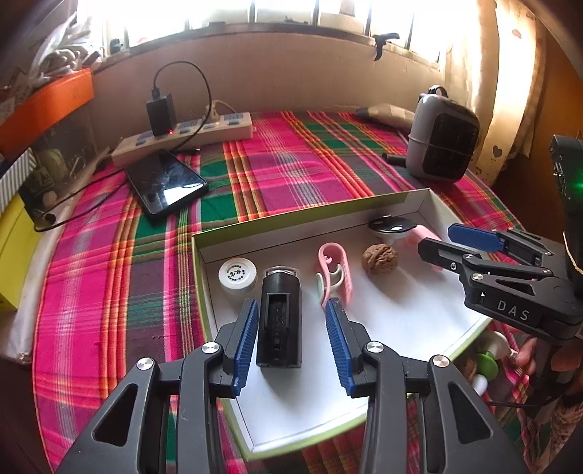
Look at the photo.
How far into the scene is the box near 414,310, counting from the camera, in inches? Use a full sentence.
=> From where the picture was taken, the box near 414,310 is about 6.2in away.
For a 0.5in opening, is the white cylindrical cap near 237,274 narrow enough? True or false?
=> false
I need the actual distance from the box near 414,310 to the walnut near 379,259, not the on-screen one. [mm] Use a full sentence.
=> Measured point to point, the box near 414,310 and the walnut near 379,259 are 53mm apart.
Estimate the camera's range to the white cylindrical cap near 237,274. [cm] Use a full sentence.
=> The white cylindrical cap near 237,274 has a depth from the camera of 15.1cm.
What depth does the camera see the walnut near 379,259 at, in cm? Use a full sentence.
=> The estimated depth of the walnut near 379,259 from the camera is 16.2cm.
